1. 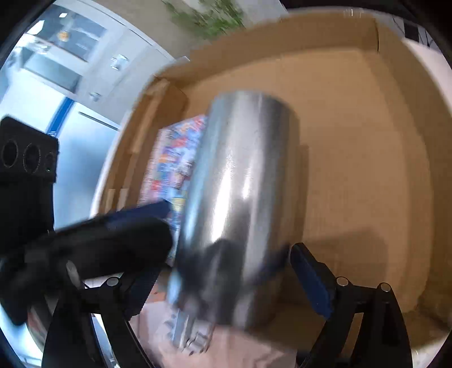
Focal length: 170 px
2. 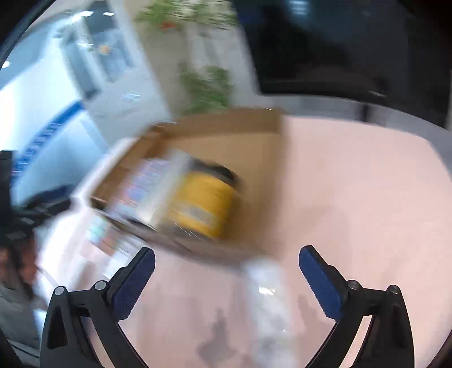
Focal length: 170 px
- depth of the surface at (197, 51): 77cm
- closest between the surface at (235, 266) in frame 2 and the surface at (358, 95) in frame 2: the surface at (235, 266) in frame 2
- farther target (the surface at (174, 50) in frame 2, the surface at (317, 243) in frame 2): the surface at (174, 50) in frame 2
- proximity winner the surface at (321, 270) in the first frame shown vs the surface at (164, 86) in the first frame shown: the surface at (321, 270) in the first frame shown
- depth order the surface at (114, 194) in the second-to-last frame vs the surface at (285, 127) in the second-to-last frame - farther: the surface at (114, 194) in the second-to-last frame
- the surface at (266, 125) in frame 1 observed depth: 10cm
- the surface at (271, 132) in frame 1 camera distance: 10cm
